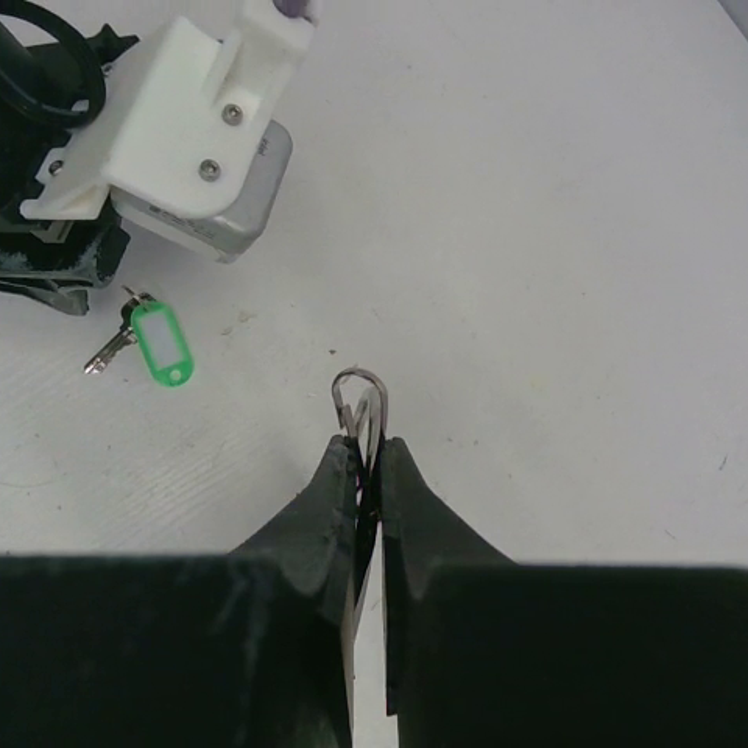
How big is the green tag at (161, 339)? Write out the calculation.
Physical size ~ 4.8 cm
Endpoints: (146, 302), (179, 384)
Size in pixels = sqrt((179 - 146)**2 + (384 - 302)**2) = 88 px
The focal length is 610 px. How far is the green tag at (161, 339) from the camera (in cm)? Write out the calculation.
Depth = focal length * physical size / size in pixels = 610 * 4.8 / 88 = 33.3 cm
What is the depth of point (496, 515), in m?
0.356
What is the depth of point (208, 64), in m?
0.167
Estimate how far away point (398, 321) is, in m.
0.367
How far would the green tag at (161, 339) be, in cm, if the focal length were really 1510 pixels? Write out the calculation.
Depth = focal length * physical size / size in pixels = 1510 * 4.8 / 88 = 82.4 cm
